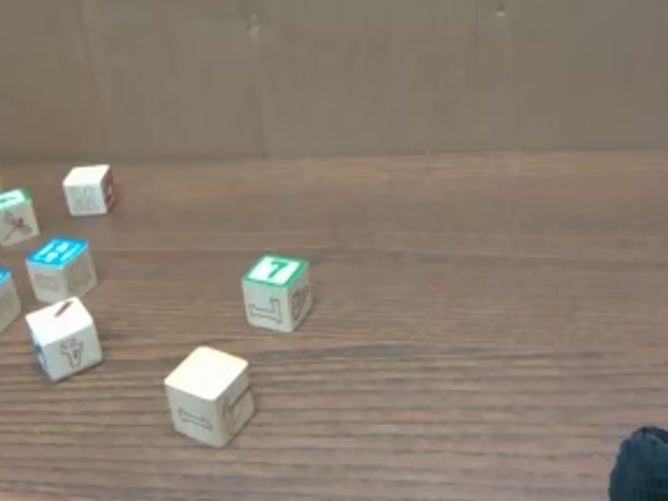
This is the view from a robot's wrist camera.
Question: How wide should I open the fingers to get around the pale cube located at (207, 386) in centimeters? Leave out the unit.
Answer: 4.6

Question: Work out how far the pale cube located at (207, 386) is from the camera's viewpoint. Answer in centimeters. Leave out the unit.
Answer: 34.5

